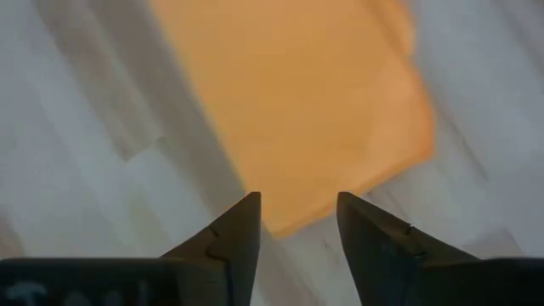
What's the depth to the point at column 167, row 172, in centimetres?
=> 22.6
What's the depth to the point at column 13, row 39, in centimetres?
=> 25.2
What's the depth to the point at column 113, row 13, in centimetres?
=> 23.1
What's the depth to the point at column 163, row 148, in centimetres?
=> 22.6
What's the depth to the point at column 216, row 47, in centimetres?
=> 21.4
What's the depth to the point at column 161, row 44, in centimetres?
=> 22.3
